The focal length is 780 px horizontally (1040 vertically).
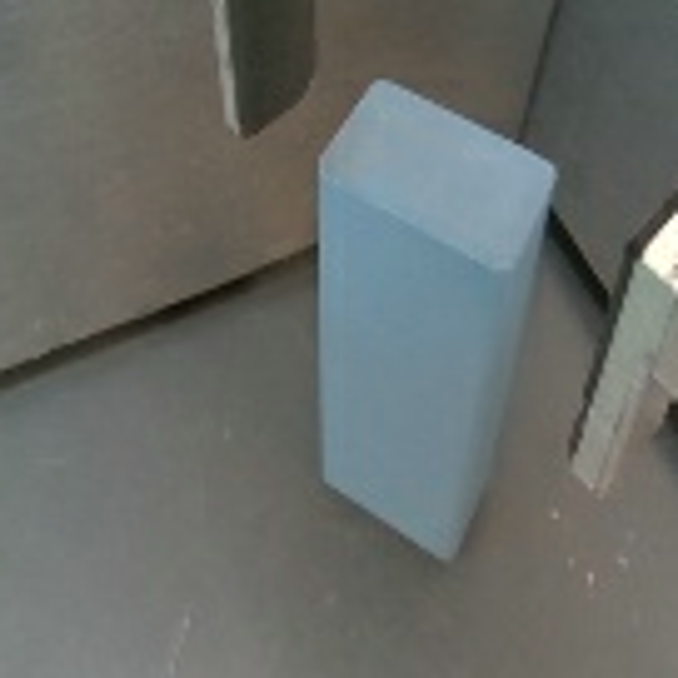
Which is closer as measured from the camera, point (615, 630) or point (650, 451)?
point (615, 630)

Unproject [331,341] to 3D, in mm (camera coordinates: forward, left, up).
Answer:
(214, 2, -1)

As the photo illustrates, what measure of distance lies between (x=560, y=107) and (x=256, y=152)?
124mm

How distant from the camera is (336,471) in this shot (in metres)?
0.250

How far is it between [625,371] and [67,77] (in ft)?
0.711

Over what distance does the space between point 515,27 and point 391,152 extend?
16.0 centimetres

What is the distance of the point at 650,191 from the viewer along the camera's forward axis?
0.285 meters

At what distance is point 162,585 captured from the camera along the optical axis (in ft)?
0.791

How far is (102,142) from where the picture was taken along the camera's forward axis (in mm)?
276

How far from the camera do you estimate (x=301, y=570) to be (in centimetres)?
24.4

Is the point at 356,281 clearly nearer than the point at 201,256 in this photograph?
Yes

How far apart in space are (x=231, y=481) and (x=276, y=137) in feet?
0.324

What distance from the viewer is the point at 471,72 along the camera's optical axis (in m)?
0.318

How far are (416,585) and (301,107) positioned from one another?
0.140m

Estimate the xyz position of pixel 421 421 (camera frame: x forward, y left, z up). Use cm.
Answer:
(21.2, -2.3, -1.7)

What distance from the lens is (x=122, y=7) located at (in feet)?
0.903

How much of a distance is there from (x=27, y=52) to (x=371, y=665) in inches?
7.37

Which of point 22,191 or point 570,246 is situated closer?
point 22,191

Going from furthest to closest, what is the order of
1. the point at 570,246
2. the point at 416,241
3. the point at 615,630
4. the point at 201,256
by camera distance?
the point at 570,246 → the point at 201,256 → the point at 615,630 → the point at 416,241

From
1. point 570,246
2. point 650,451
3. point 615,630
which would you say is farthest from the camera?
point 570,246

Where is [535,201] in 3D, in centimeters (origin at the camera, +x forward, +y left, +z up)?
(18.0, -4.5, 2.4)

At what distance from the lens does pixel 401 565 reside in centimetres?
24.5

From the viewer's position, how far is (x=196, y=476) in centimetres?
26.1
